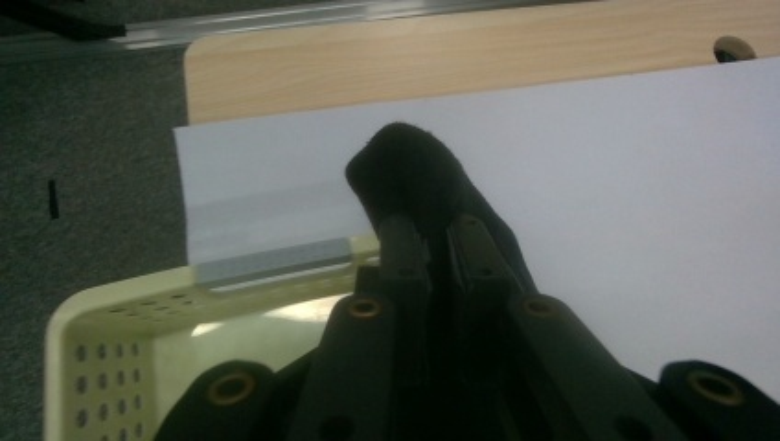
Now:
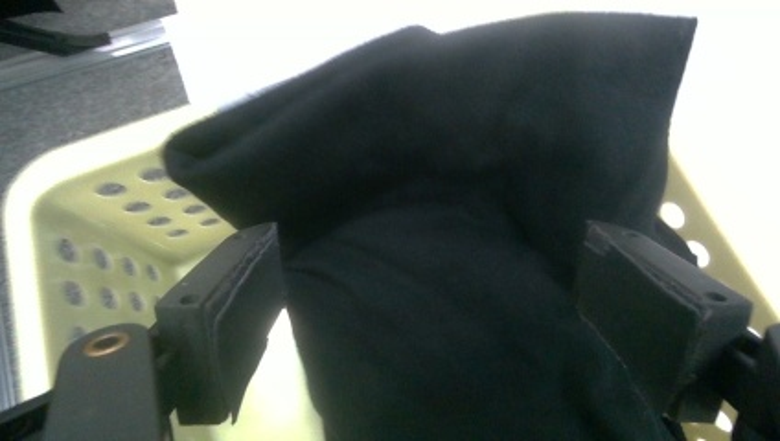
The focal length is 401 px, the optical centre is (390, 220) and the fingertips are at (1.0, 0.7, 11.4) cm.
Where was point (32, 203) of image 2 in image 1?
[63, 326]
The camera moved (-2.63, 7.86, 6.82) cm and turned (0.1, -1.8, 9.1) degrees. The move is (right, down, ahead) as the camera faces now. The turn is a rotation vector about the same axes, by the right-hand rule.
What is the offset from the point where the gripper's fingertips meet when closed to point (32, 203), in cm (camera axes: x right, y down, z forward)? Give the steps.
Match in image 1: (63, 326)
Lens distortion: small
Without the rotation = (63, 326) rotated by (-0.1, 1.8, -9.1) degrees = (103, 372)
Parallax in y = 372 − 203 = 169 px
Pixels from centre = 372 − 220 = 152 px
Depth = (focal length × move down − pixels from centre × move ahead) / parallax = (401 × 7.86 − 152 × 6.82) / 169 = (3151.86 − 1036.64) / 169 = 2115.22 / 169 = 12.5 cm
Right of the camera ≈ -11.3 cm
Down from the camera ≈ -0.6 cm
From the fingertips = (right, down, depth) − fingertips = (-11.3, -0.6, 12.5) − (1.0, 0.7, 11.4) = (-12.3, -1.3, 1.1) cm
Is that point where the fingertips would close? no
